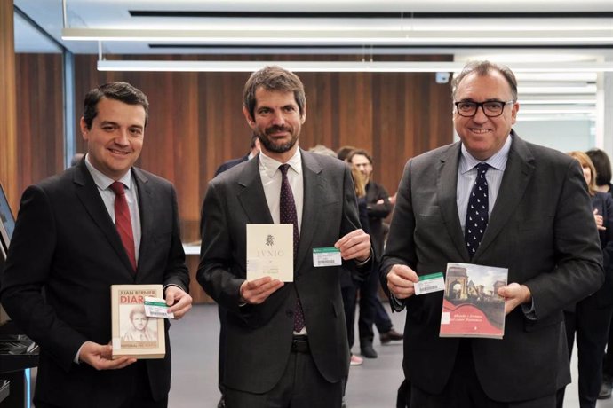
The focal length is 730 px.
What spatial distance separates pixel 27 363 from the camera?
3033 mm

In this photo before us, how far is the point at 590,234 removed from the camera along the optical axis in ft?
7.59

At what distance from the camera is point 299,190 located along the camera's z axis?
254cm

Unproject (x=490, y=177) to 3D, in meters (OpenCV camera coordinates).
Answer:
(0.60, -0.09, 2.39)

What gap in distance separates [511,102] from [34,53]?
27.2 feet

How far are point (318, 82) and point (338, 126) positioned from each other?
0.67 meters

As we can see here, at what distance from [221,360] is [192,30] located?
300 centimetres

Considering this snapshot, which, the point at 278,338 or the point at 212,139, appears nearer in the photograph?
the point at 278,338

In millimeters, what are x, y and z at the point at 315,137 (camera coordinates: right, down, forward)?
(129, -919, 10156)

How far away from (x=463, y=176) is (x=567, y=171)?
0.33 meters

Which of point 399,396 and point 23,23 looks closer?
point 399,396

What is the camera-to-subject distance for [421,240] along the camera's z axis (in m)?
2.39

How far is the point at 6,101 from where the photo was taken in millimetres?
5355

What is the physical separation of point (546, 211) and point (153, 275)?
50.7 inches

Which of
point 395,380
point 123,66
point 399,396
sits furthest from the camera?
point 123,66

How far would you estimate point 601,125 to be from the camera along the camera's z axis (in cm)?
991

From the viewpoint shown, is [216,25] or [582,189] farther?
[216,25]

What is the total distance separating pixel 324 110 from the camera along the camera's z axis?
10141mm

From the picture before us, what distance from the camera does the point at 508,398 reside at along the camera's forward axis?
7.36ft

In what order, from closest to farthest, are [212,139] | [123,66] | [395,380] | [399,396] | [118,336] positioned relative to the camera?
1. [118,336]
2. [399,396]
3. [395,380]
4. [123,66]
5. [212,139]

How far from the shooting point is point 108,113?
2.40 m

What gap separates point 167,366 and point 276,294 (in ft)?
1.44

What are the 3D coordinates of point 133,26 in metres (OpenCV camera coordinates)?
(-2.06, -2.12, 8.71)
